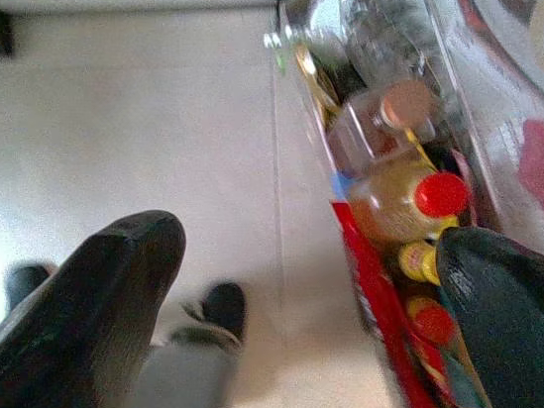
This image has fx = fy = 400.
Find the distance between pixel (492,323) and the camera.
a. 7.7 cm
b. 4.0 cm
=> a
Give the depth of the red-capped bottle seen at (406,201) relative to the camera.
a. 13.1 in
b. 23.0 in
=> a
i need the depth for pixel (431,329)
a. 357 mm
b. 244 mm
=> a
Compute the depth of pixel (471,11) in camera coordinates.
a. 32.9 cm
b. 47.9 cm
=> a
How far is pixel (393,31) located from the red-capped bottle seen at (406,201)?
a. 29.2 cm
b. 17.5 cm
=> b
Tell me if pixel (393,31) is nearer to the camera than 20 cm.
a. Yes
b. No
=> b
